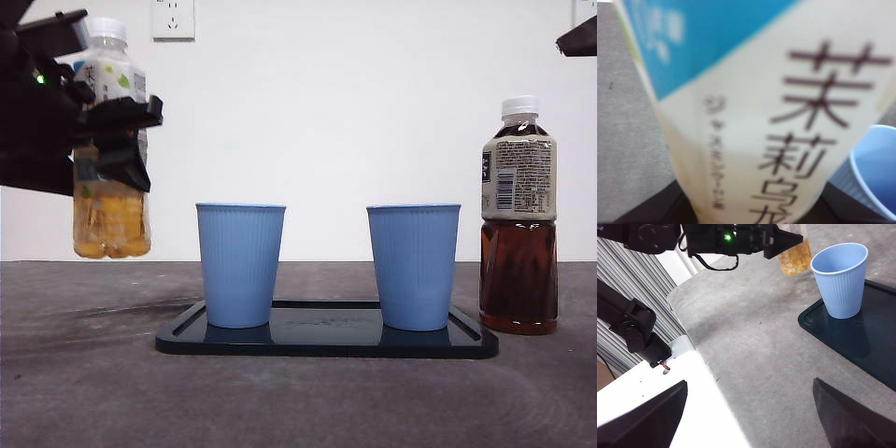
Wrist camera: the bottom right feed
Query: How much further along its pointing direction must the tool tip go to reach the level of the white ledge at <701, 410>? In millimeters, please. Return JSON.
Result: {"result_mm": 189}
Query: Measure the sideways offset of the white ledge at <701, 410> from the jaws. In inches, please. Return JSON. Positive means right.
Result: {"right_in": -3.4}
